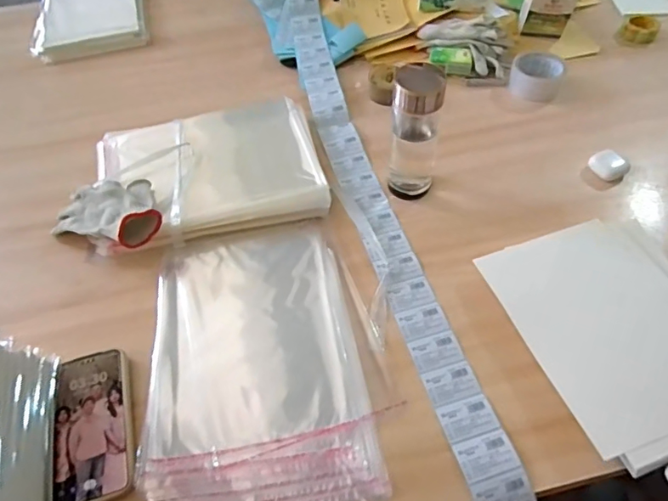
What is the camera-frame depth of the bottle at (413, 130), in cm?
66.2
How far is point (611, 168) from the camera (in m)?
0.730
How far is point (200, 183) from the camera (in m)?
0.711
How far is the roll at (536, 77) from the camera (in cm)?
84.7
